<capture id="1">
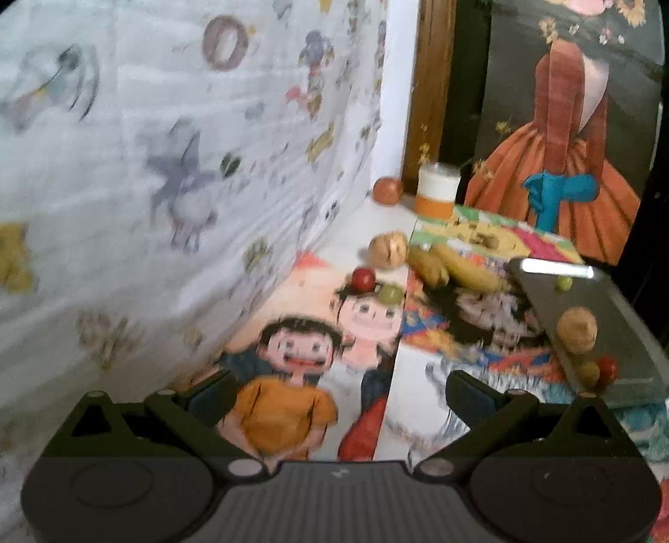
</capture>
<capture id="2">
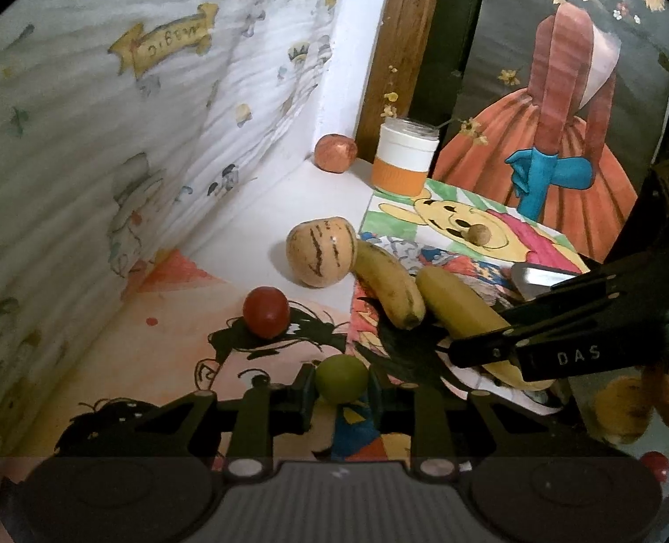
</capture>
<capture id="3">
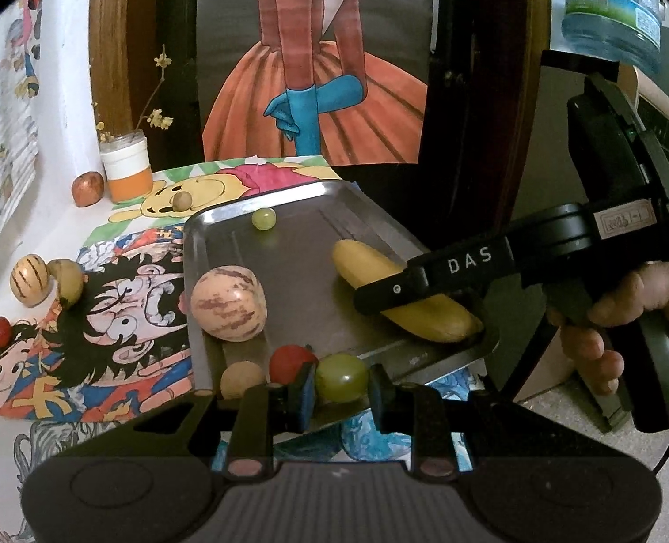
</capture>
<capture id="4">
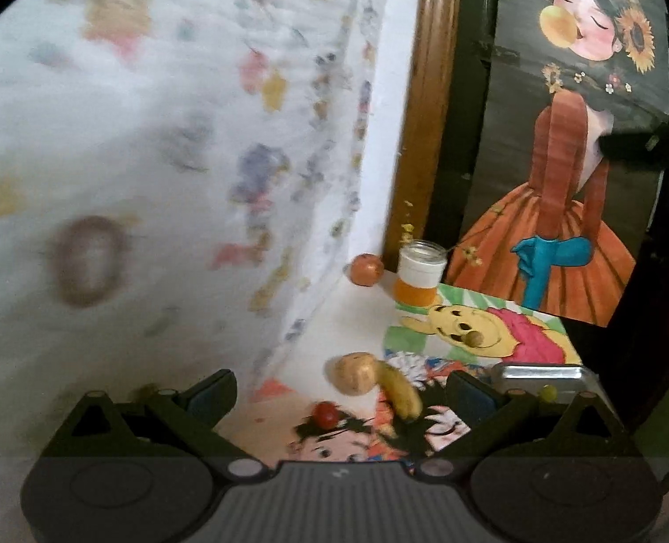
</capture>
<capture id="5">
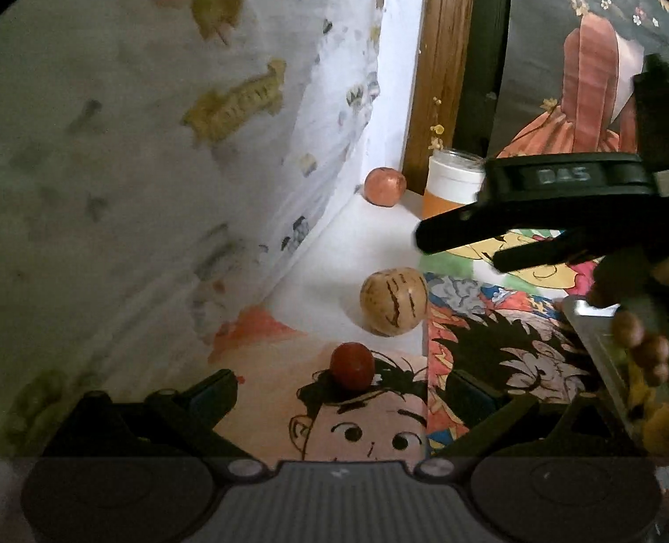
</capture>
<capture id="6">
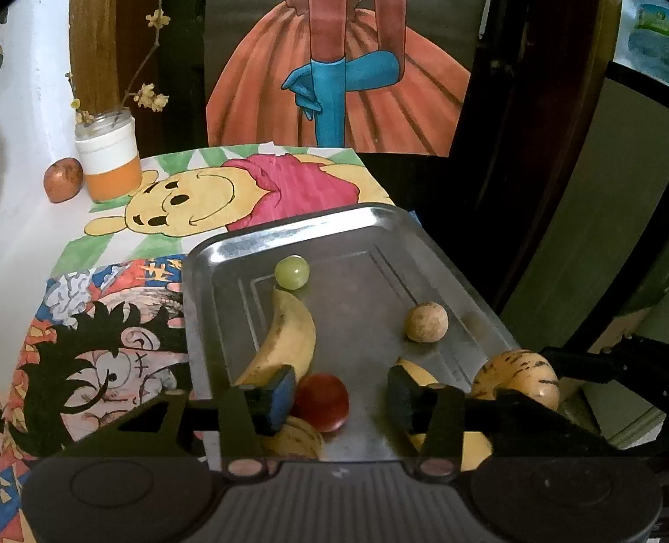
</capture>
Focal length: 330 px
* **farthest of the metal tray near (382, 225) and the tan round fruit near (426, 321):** the metal tray
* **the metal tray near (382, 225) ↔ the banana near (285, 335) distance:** 0.162 metres
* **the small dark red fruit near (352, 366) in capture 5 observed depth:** 0.190 metres
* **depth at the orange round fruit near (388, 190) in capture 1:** 0.658 metres
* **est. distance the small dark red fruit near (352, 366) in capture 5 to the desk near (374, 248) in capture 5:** 0.203 metres
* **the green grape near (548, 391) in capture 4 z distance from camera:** 0.366 metres
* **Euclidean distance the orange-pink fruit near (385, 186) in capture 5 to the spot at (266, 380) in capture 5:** 0.358 metres
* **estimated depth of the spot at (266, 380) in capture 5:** 0.194 metres
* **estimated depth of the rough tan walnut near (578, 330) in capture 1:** 0.275 metres
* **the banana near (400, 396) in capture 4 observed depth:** 0.351 metres
